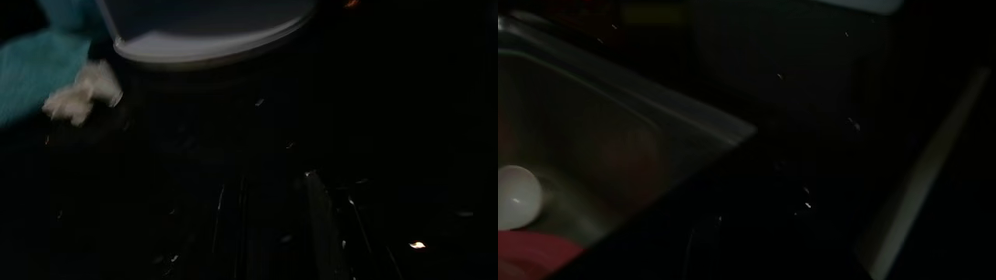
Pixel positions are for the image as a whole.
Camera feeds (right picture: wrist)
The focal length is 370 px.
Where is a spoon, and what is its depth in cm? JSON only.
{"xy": [513, 196], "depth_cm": 43.4}
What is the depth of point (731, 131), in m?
0.215
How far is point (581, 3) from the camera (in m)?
0.411
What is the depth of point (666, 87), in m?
0.259
